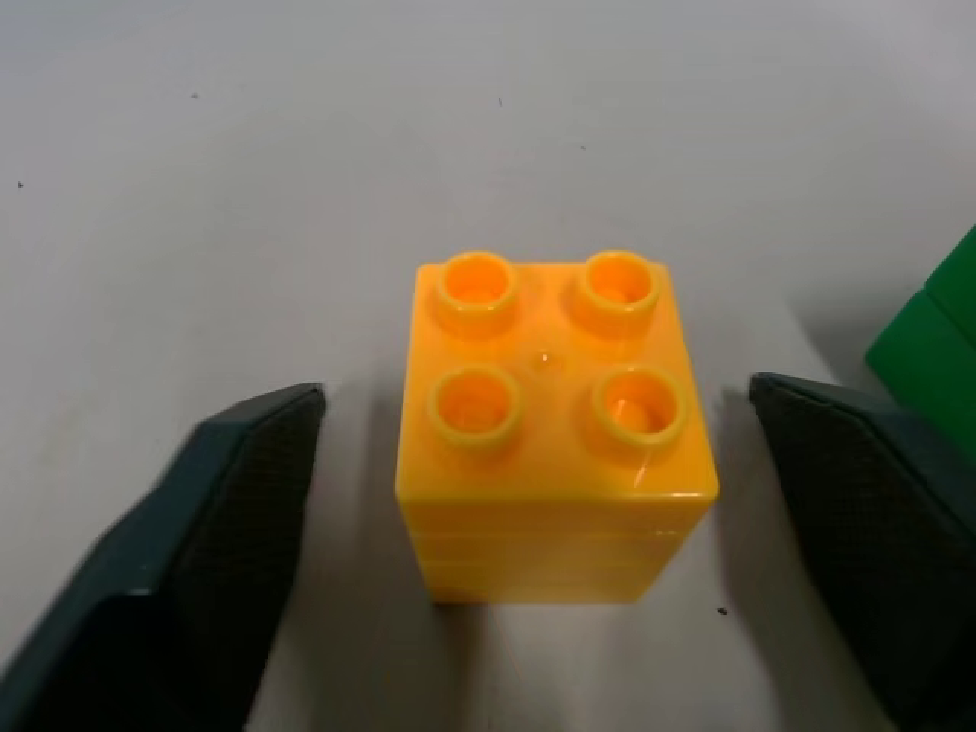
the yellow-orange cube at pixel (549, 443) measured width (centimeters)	3
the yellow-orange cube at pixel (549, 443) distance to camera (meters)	0.06
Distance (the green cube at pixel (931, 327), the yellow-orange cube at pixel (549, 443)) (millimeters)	68
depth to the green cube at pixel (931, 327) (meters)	0.09
